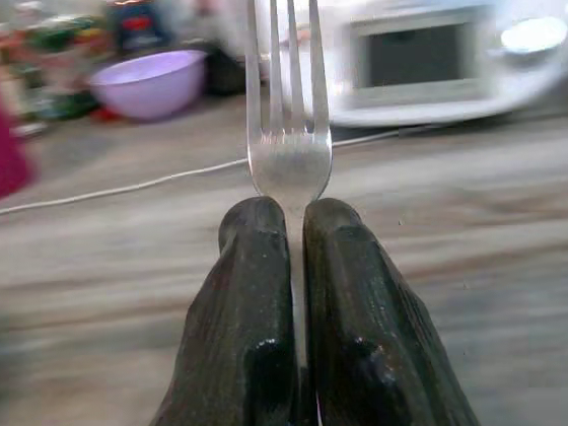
1. What is the depth value of the point at column 60, row 242?
approx. 31.8cm
2. Give the depth of the point at column 522, row 39 relative to the camera.
approx. 33.9cm
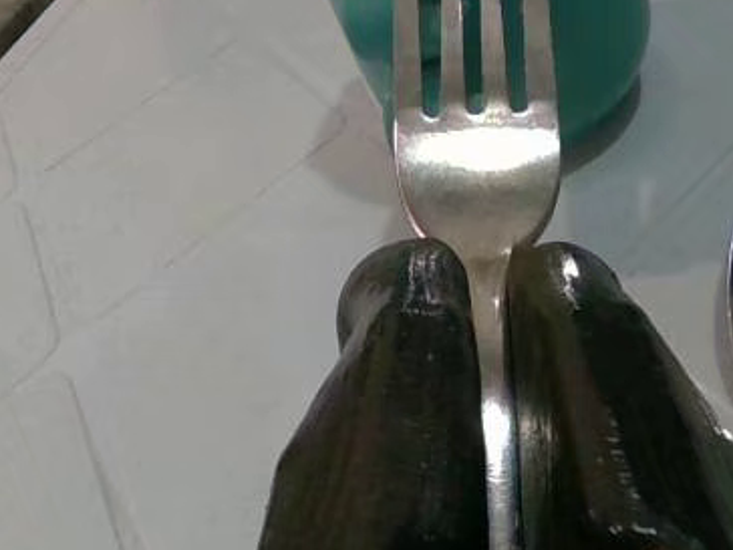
3. What is the depth value of the point at column 278, row 299?
approx. 20.6cm
4. Give the depth of the point at column 33, row 25 relative to the camera.
approx. 44.4cm
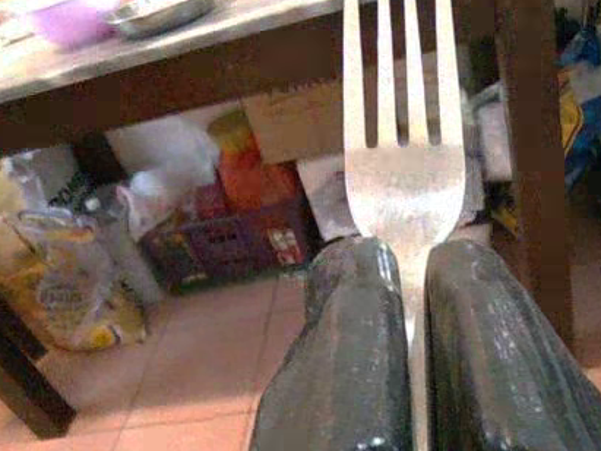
5. What is the depth value of the point at column 132, row 328?
approx. 145.8cm
6. Give the depth of the point at column 537, row 131 relative to the camera.
approx. 73.2cm
